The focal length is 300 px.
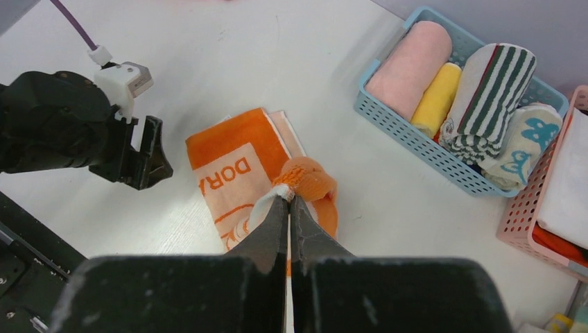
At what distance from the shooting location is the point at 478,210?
521 millimetres

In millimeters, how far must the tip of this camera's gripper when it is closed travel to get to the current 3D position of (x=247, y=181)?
371

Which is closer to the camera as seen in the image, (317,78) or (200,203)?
(200,203)

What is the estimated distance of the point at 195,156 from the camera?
51.8 centimetres

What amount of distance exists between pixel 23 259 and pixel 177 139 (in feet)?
0.99

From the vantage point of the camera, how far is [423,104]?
49.3 centimetres

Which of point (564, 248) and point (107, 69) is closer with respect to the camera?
point (107, 69)

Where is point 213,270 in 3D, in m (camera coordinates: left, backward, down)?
(0.009, -0.033, 0.012)

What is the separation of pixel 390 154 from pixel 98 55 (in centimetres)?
46.3

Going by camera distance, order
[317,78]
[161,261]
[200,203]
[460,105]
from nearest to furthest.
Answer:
[161,261], [460,105], [200,203], [317,78]

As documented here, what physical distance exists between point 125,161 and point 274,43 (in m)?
0.35

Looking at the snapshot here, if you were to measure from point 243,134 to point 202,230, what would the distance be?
177 mm

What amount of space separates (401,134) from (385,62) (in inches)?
4.77

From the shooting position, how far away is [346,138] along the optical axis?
54.1cm

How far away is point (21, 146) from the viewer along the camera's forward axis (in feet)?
0.90

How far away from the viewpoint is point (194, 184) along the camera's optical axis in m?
0.51

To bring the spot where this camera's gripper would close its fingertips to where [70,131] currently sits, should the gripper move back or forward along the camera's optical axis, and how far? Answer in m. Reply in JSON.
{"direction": "forward", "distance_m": 0.141}

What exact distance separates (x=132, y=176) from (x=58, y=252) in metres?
0.22

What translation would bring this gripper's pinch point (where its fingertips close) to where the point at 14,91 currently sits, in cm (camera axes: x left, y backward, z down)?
(23.6, -10.4, -8.1)

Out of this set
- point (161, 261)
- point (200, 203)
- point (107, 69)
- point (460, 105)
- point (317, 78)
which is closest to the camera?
point (161, 261)

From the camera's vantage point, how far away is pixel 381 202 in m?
0.52

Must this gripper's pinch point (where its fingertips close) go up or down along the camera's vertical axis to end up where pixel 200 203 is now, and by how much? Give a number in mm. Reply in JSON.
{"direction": "down", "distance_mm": 44}

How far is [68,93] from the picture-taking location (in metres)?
0.28

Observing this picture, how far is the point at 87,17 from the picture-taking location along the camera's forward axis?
1.889 feet

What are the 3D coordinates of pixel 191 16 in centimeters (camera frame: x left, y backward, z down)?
(19.8, -58.6, -29.8)

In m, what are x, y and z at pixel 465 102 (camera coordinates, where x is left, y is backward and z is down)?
(-0.254, -0.437, -0.096)

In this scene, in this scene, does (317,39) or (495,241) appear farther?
(317,39)
